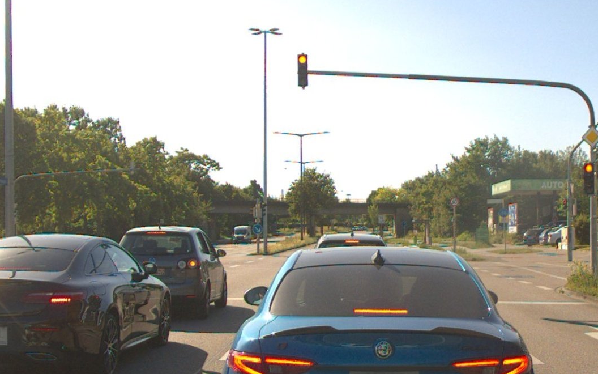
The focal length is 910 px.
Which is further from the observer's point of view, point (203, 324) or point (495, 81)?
point (495, 81)

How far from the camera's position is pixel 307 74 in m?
24.7

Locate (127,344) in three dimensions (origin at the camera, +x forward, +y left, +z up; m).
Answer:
(10.17, 1.88, -1.65)

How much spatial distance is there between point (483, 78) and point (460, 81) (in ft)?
2.07

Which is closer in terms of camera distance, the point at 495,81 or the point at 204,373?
the point at 204,373

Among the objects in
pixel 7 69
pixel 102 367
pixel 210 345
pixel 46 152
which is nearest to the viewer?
pixel 102 367

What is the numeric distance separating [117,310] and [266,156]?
5247 cm

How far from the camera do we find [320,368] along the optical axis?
14.7ft

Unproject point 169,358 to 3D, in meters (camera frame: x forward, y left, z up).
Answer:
(11.21, 1.57, -1.98)

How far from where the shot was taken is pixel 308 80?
24568 mm

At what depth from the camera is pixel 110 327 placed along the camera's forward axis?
9524 millimetres

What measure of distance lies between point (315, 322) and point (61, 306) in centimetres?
458

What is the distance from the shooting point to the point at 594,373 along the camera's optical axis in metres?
10.0

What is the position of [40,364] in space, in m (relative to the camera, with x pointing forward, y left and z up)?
(8.66, 2.39, -1.57)

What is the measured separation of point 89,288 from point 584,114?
18306mm

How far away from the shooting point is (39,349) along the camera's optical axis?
865 centimetres

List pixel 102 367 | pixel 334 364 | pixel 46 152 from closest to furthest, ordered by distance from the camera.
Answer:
pixel 334 364 < pixel 102 367 < pixel 46 152

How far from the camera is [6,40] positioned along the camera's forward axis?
26489mm

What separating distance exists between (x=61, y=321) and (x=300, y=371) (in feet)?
15.5

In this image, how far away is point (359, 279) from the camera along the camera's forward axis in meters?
5.07

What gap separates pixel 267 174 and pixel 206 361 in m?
51.1

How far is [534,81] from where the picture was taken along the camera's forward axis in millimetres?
24491

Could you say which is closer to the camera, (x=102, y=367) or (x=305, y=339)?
(x=305, y=339)
